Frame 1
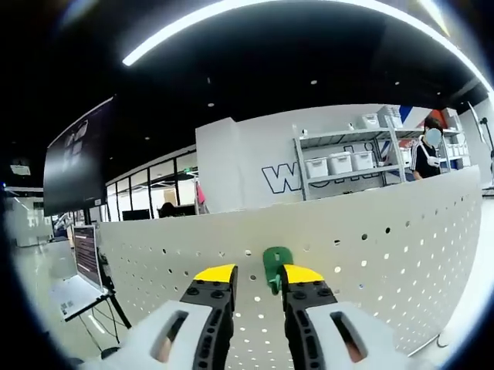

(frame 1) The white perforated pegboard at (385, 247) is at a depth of eleven centimetres.
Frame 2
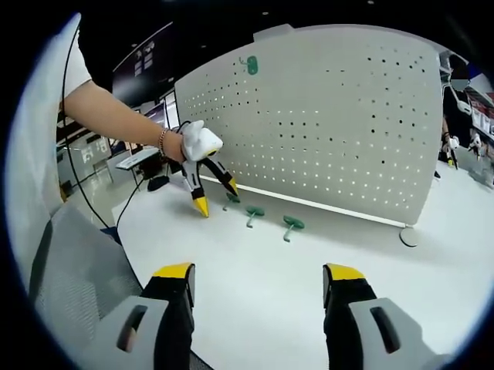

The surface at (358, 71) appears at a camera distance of seventeen centimetres.
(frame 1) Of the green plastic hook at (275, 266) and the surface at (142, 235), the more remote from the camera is the surface at (142, 235).
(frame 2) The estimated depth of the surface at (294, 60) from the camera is twenty-three centimetres.
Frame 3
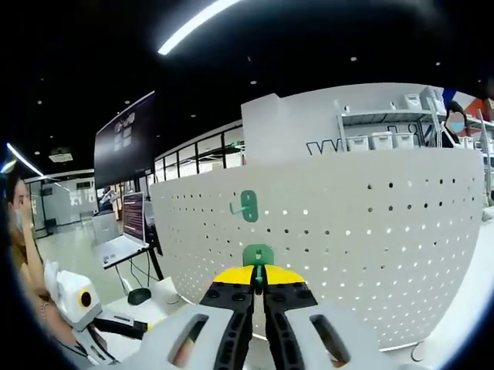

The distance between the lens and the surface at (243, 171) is twenty-two centimetres.
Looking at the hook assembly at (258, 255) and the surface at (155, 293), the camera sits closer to the hook assembly at (258, 255).
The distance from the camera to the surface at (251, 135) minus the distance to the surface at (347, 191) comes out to two hundred seventy centimetres.
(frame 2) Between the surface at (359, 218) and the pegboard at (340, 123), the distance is nineteen centimetres.
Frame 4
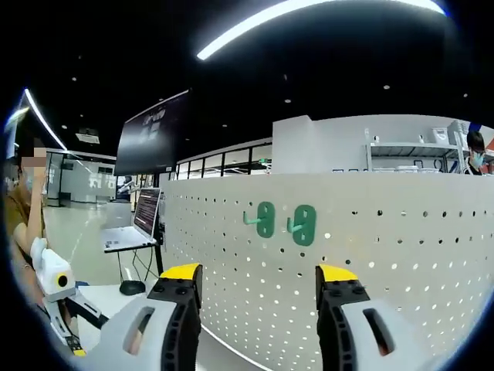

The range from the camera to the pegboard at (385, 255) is eleven centimetres.
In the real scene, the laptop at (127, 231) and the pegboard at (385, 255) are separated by ninety-nine centimetres, point to point.
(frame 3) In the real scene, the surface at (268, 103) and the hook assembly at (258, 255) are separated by three hundred two centimetres, point to point.
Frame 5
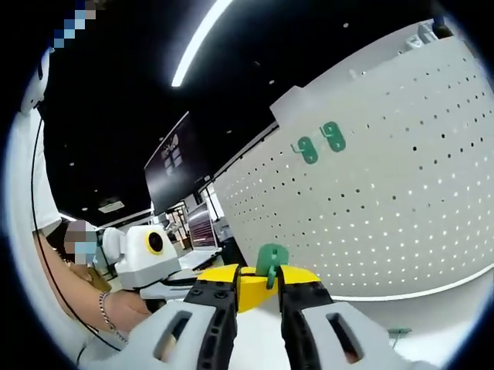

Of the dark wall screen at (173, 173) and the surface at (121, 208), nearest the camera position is the dark wall screen at (173, 173).
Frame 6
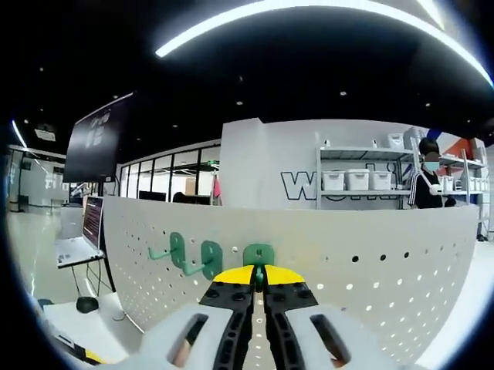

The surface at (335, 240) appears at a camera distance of eleven centimetres.
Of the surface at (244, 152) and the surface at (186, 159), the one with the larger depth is the surface at (186, 159).
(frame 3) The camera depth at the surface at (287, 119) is two hundred fifty-six centimetres.
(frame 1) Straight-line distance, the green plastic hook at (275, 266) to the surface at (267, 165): two hundred fifty-two centimetres.
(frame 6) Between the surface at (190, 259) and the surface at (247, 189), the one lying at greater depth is the surface at (247, 189).
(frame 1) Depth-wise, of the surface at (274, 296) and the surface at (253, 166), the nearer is the surface at (274, 296).
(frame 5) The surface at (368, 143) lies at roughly seventeen centimetres from the camera.
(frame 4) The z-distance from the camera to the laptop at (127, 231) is sixty-five centimetres.
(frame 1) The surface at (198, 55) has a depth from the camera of one hundred forty-five centimetres.
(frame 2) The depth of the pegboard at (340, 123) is twenty-four centimetres.
